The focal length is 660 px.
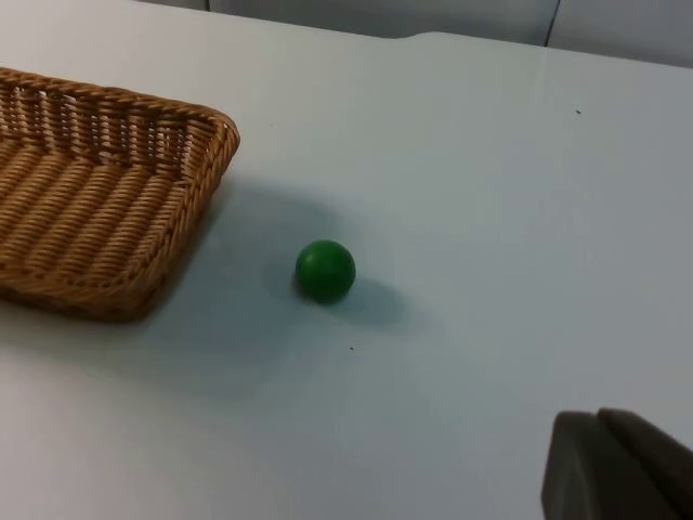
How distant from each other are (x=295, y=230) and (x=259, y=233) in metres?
0.029

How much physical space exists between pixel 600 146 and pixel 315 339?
1.170 ft

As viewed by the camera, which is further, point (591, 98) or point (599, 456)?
point (591, 98)

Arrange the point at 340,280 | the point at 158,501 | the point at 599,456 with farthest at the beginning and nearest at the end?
the point at 340,280 > the point at 158,501 > the point at 599,456

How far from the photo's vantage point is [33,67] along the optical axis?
67.2 cm

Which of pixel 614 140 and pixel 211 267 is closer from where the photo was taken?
pixel 211 267

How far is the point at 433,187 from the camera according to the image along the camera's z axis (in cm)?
58.9

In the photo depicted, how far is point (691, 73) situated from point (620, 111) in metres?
0.129

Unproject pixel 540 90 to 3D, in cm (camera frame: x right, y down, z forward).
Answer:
(20.5, -19.8, 69.7)

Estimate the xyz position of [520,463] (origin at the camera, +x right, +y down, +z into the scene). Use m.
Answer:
(0.111, 0.117, 0.423)

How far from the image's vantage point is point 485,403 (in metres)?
0.449

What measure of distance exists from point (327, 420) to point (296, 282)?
121 mm

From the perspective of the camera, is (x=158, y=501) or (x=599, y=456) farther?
(x=158, y=501)

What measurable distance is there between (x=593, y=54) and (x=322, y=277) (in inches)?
19.63

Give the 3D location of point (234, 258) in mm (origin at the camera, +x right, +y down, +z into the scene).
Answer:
(-87, -16, 521)

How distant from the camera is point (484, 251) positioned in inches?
21.31

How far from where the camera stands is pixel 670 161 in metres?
0.631

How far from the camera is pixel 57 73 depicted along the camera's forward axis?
0.669 meters

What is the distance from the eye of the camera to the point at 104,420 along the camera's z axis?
425 mm

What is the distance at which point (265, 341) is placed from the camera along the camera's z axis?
18.54 inches

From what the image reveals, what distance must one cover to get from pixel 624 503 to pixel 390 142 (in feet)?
1.844

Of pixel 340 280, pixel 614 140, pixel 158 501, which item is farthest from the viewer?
pixel 614 140

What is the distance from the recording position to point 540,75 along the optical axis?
0.716 metres
